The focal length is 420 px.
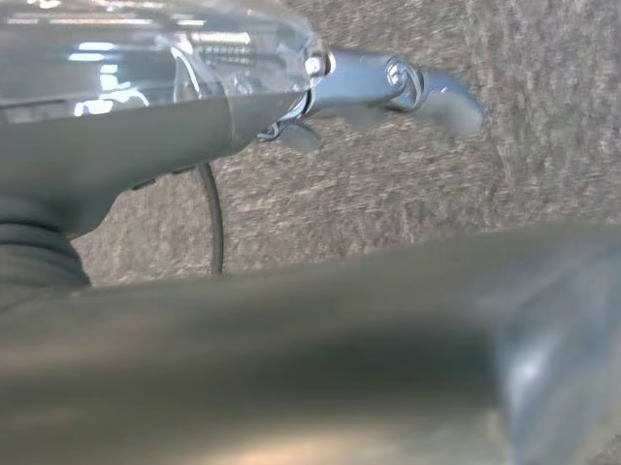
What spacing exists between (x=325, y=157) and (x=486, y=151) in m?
0.25

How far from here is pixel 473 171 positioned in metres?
0.60

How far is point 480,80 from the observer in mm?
600

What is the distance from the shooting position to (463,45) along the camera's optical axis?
0.61 meters

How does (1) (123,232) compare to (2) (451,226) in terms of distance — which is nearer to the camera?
(2) (451,226)

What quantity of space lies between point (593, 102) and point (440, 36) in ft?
0.79

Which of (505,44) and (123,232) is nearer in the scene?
(505,44)

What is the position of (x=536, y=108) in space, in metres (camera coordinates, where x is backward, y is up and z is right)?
(-0.568, 0.177, 0.321)

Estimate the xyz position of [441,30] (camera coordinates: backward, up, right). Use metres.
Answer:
(-0.625, 0.312, 0.203)

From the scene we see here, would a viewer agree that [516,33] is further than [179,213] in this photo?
No

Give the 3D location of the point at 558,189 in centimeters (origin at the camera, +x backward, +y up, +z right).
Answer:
(-55.3, 6.0, 34.5)

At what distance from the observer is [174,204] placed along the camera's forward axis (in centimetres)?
81.3

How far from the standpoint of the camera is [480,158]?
59.6 cm

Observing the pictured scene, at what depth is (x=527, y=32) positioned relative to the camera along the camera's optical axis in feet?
1.88

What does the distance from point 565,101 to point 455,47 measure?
17.8 cm

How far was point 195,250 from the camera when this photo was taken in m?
0.79

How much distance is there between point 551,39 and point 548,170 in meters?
0.19

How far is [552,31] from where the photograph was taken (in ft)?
1.84

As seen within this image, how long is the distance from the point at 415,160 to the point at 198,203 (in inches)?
15.92

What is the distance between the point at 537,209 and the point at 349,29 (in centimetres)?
41.2

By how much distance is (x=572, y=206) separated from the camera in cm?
54.4
